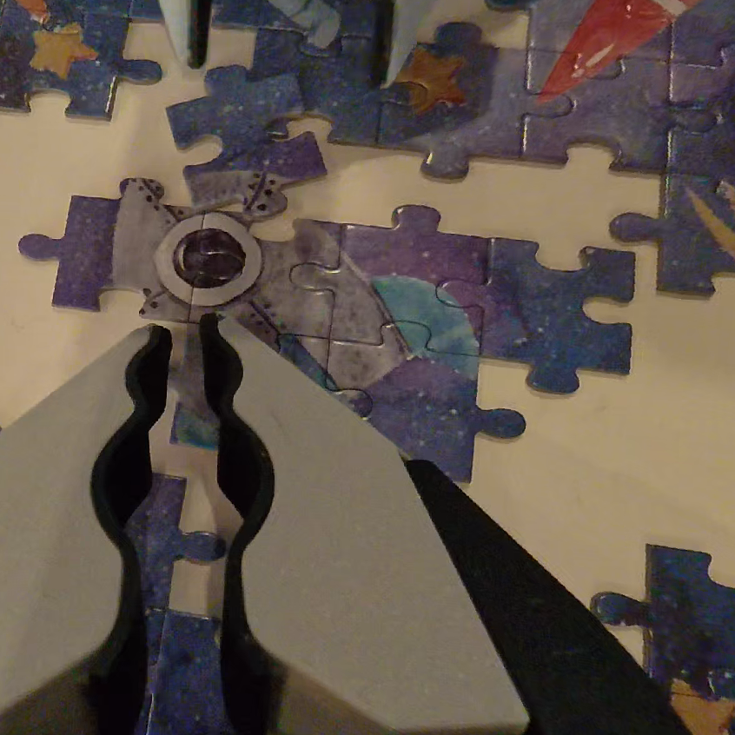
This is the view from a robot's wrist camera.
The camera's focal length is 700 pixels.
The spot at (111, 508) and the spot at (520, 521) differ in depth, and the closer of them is the spot at (111, 508).
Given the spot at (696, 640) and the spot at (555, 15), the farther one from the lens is the spot at (555, 15).
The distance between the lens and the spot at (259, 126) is 16.6 cm.
